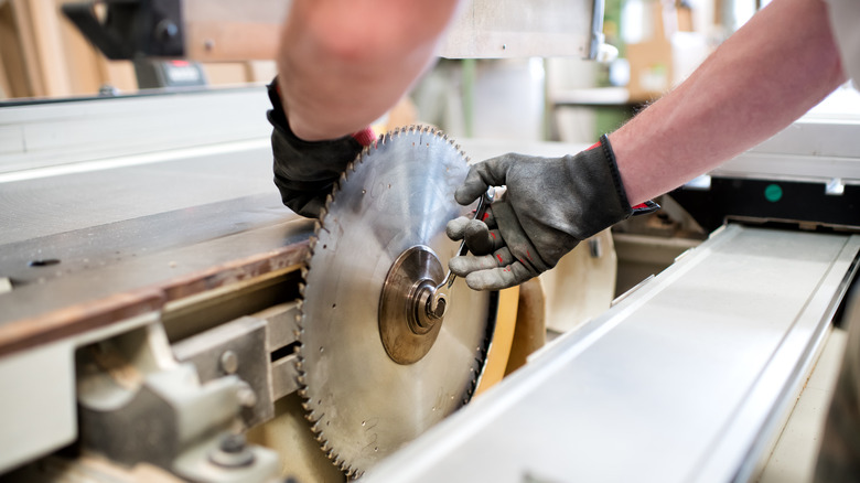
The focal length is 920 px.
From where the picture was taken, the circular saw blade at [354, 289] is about 78.6 centimetres away.
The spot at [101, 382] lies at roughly 63.5 centimetres from the camera.
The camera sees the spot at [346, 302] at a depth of 78.3 centimetres.
